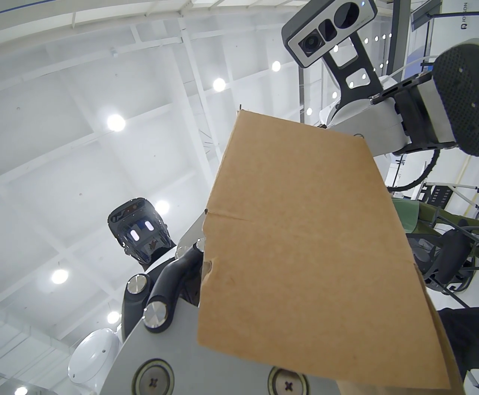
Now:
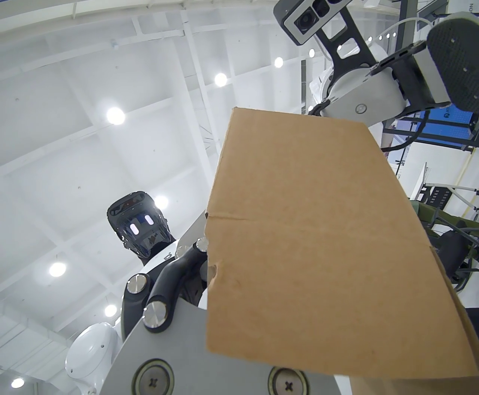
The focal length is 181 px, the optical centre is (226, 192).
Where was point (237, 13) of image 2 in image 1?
[234, 19]
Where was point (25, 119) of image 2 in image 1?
[26, 127]
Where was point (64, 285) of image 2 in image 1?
[66, 293]
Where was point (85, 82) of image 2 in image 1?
[86, 90]
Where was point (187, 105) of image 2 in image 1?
[187, 111]
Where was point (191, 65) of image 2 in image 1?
[189, 71]
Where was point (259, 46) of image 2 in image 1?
[256, 50]
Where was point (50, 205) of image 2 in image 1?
[52, 212]
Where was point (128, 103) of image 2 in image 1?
[128, 110]
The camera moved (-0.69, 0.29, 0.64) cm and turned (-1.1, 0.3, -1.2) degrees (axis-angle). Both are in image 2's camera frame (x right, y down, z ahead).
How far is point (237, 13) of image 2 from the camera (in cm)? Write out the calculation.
In image 1: (234, 19)
Lens distortion: too large to triangulate
Depth ≈ 305.5 cm
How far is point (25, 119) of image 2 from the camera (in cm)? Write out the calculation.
In image 1: (26, 127)
Lens distortion: too large to triangulate
Depth ≈ 229.5 cm
